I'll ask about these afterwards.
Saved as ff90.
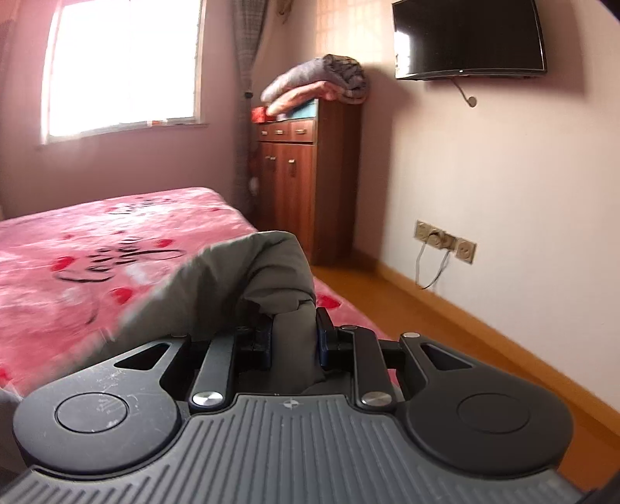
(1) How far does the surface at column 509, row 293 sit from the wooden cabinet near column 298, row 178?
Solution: 4.7 ft
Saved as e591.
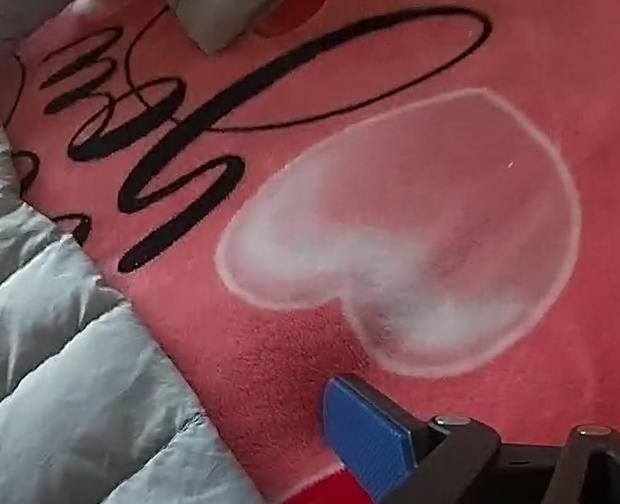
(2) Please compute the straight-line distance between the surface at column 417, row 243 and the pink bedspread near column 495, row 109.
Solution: 0.2 ft
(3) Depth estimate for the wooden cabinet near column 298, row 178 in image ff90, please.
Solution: 6.1 ft
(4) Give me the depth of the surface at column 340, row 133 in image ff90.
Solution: 5.5 ft
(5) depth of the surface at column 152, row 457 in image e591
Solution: 0.5 ft
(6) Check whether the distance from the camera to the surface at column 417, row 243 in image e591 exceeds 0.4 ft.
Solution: yes
